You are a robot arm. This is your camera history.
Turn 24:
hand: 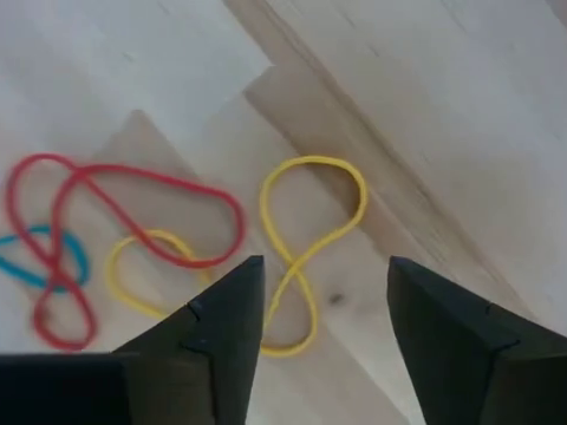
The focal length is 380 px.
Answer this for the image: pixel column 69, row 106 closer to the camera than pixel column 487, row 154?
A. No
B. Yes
A.
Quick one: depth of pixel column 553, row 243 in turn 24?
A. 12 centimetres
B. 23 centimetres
A.
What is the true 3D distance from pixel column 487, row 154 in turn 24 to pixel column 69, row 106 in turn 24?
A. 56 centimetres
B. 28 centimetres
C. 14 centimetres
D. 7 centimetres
C.
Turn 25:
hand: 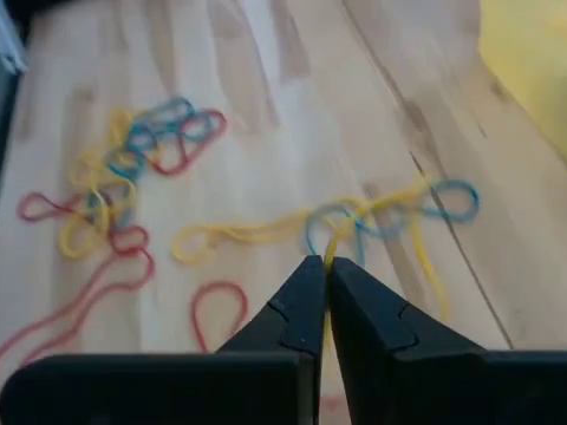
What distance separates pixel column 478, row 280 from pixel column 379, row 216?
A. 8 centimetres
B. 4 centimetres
A.
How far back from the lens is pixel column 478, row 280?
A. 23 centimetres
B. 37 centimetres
A.
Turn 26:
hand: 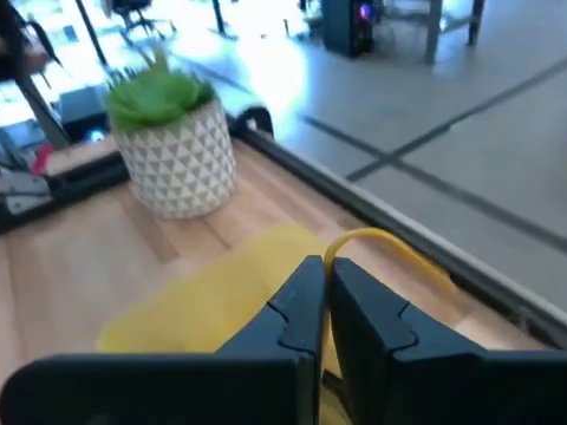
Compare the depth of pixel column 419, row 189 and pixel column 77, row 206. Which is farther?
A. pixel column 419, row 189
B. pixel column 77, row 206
A.
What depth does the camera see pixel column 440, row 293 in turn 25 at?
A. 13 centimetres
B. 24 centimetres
B.
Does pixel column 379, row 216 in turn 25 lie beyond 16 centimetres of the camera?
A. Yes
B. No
A.
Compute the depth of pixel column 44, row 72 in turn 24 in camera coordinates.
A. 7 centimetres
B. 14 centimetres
B.
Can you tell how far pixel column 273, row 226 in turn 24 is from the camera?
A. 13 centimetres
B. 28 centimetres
A.
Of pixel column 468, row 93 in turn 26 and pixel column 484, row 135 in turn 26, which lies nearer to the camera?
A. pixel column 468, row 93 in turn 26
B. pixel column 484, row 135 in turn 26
B.
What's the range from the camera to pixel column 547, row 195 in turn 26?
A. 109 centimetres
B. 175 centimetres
B.
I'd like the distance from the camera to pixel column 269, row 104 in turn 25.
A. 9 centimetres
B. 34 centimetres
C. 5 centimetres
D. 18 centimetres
B.
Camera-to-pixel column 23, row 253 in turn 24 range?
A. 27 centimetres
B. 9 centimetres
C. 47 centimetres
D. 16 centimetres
D.
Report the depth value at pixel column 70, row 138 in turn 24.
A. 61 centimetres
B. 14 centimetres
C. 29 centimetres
B.
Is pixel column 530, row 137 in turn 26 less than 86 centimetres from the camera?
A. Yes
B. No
B.
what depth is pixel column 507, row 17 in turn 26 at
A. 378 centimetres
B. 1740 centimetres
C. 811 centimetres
A.
